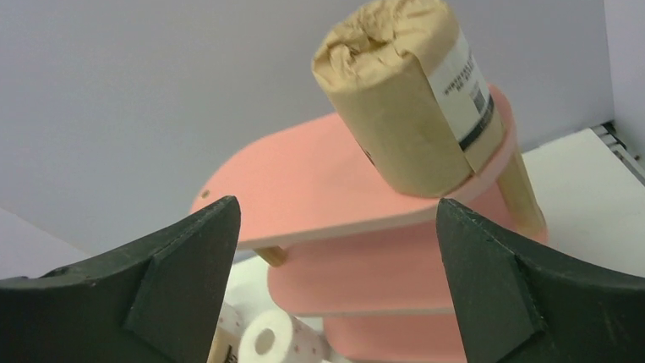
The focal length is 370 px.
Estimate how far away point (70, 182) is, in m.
0.754
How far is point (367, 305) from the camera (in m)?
0.442
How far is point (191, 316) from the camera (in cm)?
10.2
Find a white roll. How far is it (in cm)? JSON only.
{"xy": [279, 341], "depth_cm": 56.8}
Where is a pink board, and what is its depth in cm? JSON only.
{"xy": [301, 174], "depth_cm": 40.3}
